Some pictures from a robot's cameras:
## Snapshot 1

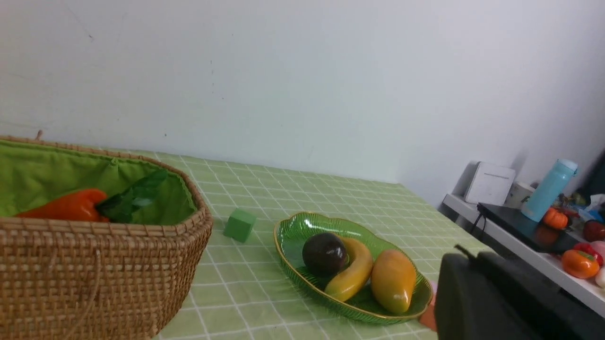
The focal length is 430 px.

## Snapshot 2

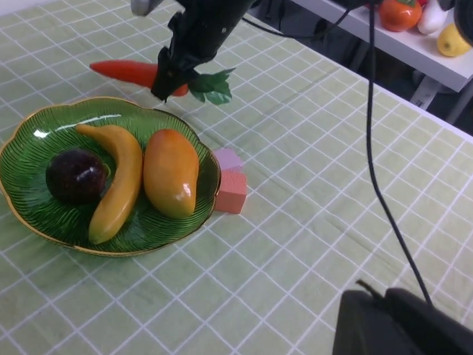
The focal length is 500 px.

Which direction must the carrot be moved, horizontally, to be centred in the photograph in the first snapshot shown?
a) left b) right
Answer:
b
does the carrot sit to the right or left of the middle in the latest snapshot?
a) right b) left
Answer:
b
